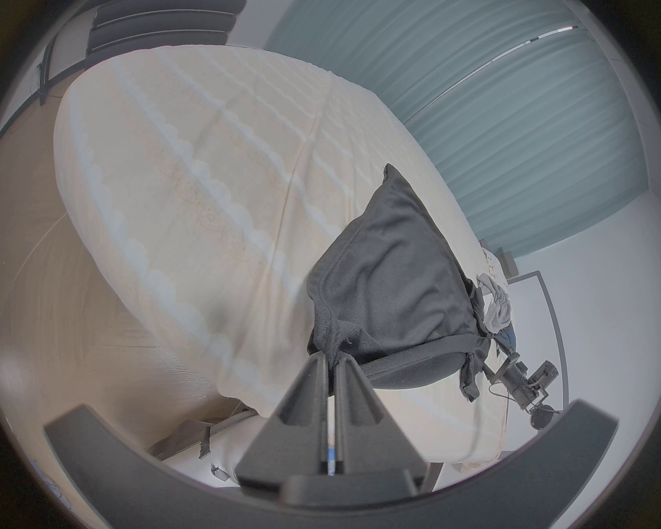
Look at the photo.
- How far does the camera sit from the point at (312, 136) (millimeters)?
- The depth is 221 millimeters.
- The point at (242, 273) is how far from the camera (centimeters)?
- It's roughly 11.7 centimeters from the lens.
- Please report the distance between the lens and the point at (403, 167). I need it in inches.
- Roughly 17.6 inches from the viewpoint.
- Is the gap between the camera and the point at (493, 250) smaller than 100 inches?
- Yep.
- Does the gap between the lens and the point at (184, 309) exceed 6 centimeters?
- Yep.
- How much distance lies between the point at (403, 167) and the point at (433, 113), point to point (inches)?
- I get 47.3 inches.
